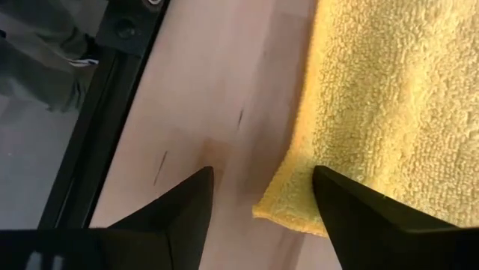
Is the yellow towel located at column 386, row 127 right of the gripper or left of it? right
